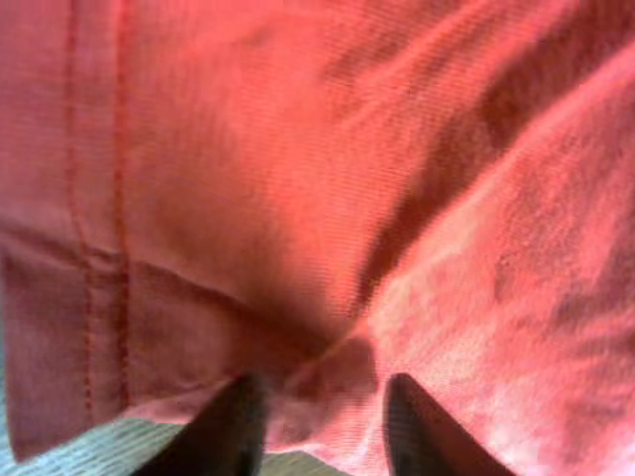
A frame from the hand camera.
depth of the hemmed red cloth at (433,198): 82 millimeters
depth of pixel (15,139): 70 millimeters
pixel (21,440) depth (from camera): 95 millimeters
pixel (57,106) observed depth: 69 millimeters
pixel (5,213) depth from viewpoint: 75 millimeters
